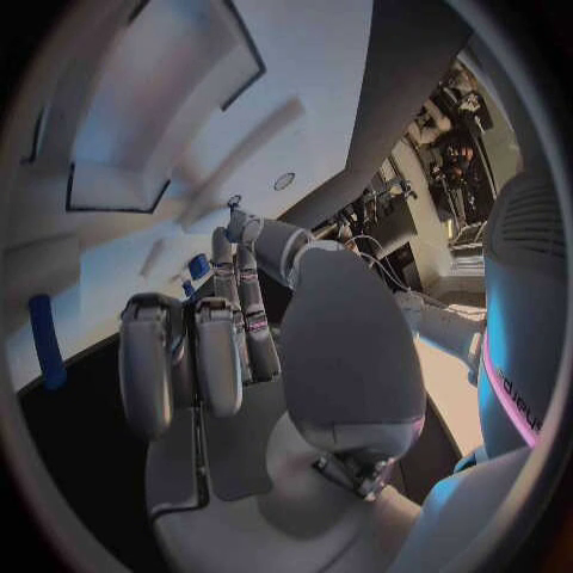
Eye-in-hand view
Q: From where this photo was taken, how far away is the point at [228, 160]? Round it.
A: 8 centimetres.
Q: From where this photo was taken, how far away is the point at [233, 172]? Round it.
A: 9 centimetres.
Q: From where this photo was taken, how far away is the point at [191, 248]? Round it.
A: 15 centimetres.
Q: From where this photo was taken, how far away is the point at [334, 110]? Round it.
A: 9 centimetres.
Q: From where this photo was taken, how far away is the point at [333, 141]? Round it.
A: 13 centimetres.
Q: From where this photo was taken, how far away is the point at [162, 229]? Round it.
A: 10 centimetres.
